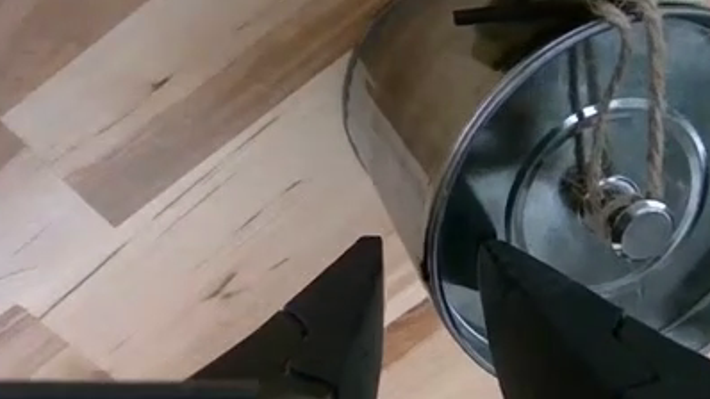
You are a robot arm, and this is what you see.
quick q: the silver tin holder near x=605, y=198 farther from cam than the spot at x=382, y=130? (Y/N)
N
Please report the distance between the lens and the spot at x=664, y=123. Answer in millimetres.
~100 mm
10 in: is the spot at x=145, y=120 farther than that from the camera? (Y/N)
N
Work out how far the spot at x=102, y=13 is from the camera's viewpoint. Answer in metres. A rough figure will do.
~0.16 m
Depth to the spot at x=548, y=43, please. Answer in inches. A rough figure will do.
~3 in
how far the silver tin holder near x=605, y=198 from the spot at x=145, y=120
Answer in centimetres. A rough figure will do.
~13 cm
